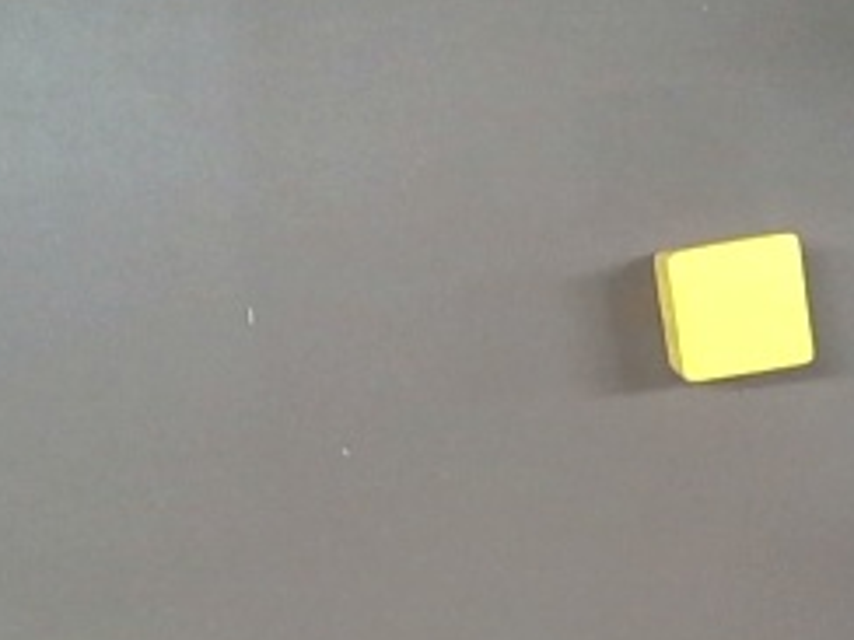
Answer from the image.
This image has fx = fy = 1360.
What's the camera's distance to the yellow block at x=736, y=295 (inches)? Just the number. -> 19.9
From this photo, how wide is the yellow block at x=736, y=295 (inches)? Just the number. -> 2.1
